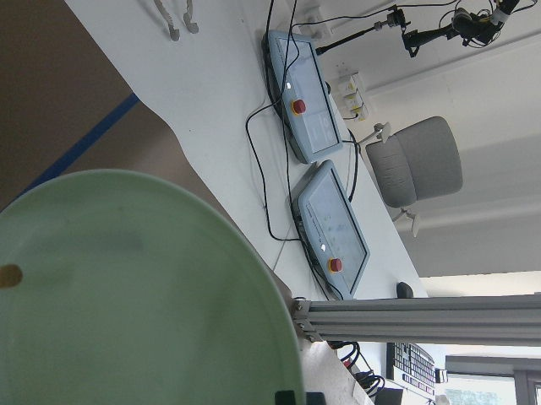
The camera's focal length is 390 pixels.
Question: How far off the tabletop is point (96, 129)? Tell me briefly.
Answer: Its height is 107 mm.

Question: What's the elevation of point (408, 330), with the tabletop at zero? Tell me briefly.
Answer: Its height is 271 mm.

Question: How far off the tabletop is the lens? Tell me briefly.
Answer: The camera is at 436 mm.

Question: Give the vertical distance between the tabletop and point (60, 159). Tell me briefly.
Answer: Its height is 107 mm.

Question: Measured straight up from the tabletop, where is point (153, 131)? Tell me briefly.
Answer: Its height is 109 mm.

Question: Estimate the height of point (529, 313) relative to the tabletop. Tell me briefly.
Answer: Its height is 405 mm.

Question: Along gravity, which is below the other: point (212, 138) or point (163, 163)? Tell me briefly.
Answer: Point (212, 138) is lower.

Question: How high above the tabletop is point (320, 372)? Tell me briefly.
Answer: Its height is 104 mm.

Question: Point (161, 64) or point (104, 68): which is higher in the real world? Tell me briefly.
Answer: It's point (104, 68).

